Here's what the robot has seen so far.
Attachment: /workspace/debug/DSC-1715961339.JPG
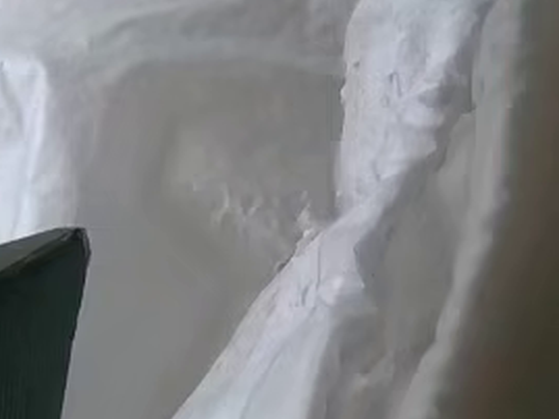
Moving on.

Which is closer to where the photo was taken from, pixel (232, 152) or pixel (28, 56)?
Pixel (232, 152).
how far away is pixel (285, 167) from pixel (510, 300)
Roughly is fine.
0.06 metres.
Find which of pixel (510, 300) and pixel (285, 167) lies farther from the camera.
Pixel (285, 167).
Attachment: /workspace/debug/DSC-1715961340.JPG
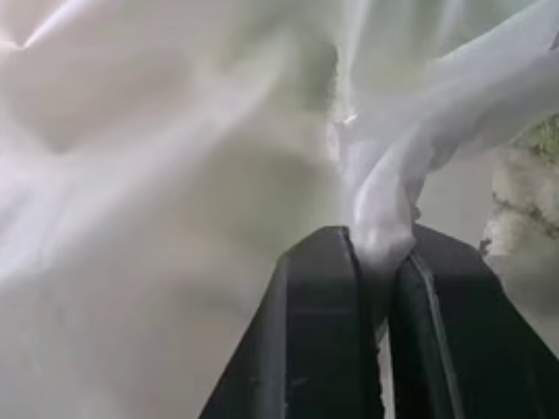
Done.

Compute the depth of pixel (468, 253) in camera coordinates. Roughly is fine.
0.08 metres.
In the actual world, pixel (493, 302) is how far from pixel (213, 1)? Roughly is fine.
0.09 metres.
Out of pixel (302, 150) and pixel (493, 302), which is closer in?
Pixel (493, 302).
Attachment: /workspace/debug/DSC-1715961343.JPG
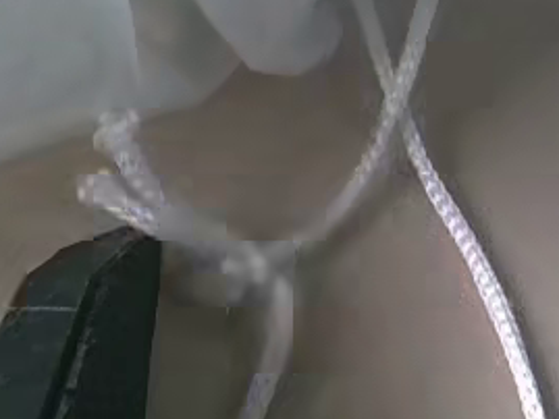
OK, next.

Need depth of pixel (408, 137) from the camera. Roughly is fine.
0.12 metres.
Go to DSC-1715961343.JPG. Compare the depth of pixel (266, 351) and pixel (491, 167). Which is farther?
Pixel (491, 167).
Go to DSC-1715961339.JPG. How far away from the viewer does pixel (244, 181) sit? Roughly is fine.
0.18 metres.
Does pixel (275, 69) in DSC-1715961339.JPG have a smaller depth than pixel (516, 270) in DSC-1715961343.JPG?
No.
